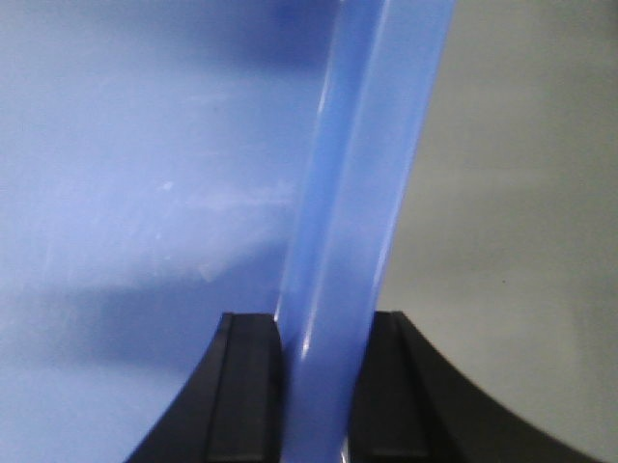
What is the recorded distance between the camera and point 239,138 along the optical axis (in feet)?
0.48

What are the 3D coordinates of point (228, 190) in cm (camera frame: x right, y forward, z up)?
(-2.5, 14.7, 0.8)

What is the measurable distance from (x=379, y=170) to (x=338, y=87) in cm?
4.2

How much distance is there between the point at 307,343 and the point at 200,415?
0.089ft

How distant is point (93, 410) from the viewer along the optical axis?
0.14 metres

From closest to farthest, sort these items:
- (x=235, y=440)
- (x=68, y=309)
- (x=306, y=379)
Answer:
(x=235, y=440)
(x=306, y=379)
(x=68, y=309)

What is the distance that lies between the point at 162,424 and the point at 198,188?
8.5cm

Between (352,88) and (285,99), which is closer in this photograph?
(352,88)

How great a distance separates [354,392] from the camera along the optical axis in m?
0.08

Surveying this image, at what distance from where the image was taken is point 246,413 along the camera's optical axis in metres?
0.08

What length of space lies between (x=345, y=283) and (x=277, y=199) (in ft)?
0.18

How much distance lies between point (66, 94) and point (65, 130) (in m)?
0.01

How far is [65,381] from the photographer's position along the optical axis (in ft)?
0.47

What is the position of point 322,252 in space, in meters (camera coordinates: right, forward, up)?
(0.003, 0.105, -0.008)

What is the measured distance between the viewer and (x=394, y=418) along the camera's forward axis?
0.252ft

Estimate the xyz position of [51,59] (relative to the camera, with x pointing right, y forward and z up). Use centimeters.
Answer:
(-7.4, 14.0, 4.5)

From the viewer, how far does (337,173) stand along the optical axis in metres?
0.11

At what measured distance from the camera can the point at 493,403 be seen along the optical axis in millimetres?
74

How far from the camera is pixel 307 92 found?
14.8cm

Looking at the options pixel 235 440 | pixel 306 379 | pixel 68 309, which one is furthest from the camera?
pixel 68 309

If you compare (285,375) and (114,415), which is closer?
(285,375)

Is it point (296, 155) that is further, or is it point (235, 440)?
point (296, 155)

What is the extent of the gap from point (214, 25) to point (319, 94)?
0.04m
